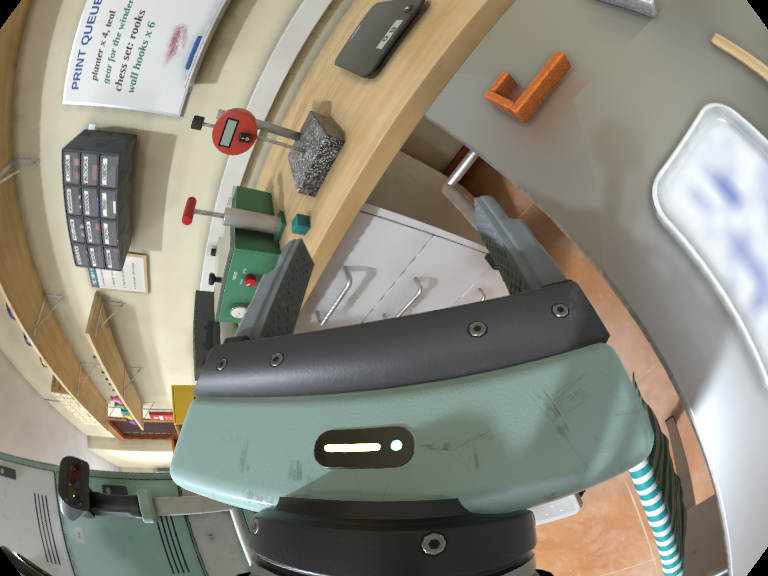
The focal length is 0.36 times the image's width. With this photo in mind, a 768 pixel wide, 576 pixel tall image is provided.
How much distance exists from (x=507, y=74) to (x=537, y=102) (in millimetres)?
36

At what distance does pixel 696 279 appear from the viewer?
8.2 centimetres

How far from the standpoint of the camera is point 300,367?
64 millimetres

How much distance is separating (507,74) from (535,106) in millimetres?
37

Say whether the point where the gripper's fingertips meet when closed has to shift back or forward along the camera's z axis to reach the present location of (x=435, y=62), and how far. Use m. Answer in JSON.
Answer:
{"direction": "forward", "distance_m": 0.099}

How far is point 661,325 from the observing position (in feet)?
0.322

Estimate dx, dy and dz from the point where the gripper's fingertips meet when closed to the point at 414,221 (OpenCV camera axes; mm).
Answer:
(53, -91, 348)

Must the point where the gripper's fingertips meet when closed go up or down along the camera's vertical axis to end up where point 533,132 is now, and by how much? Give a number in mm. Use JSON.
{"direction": "up", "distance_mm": 86}

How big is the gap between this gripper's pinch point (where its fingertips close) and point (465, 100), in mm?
177

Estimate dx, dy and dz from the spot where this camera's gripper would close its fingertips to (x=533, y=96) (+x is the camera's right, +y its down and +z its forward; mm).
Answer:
(107, -109, 0)

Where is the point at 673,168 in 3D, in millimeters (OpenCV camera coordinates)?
(166, -69, 87)

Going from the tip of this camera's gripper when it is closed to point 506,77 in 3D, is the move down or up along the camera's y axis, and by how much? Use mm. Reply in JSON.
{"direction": "up", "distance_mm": 138}

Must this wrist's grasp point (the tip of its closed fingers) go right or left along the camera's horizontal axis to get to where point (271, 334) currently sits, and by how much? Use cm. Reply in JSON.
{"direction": "left", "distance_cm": 4.7}

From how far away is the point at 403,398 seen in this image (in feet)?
0.167

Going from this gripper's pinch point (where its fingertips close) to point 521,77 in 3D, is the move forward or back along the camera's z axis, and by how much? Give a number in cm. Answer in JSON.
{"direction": "forward", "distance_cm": 1.9}

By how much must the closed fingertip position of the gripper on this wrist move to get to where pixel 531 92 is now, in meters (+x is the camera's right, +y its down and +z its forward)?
(0.104, -0.111, -0.002)

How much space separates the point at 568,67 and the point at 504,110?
2.72 inches

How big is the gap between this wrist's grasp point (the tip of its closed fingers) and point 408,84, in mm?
259

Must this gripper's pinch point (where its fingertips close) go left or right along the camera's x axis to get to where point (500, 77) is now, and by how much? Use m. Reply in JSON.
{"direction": "right", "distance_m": 0.091}

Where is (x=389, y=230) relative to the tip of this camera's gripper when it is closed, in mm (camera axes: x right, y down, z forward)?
(7, -72, 342)
